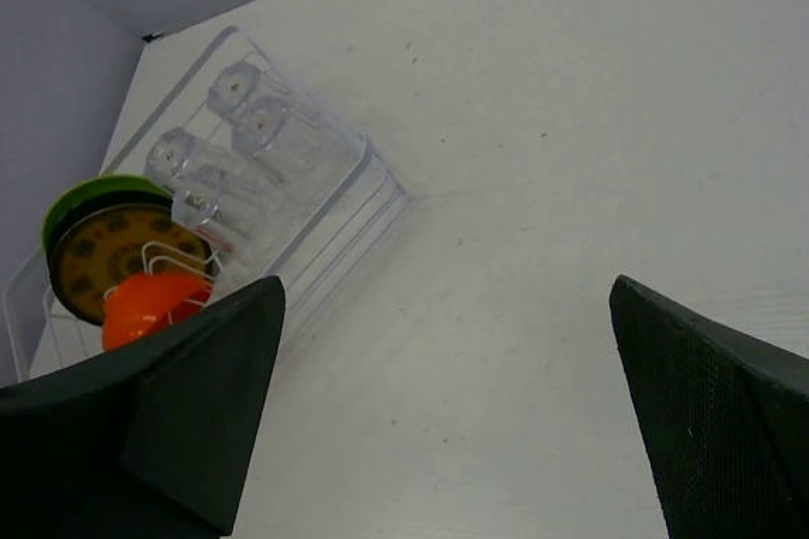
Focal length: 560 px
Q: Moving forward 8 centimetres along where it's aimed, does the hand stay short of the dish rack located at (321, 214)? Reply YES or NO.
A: YES
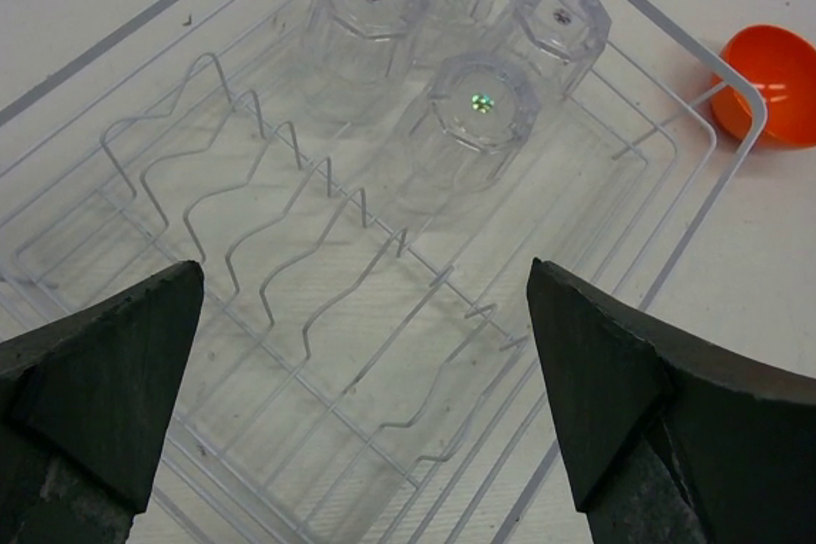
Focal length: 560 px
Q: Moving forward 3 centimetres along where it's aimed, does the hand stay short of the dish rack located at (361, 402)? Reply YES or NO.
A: YES
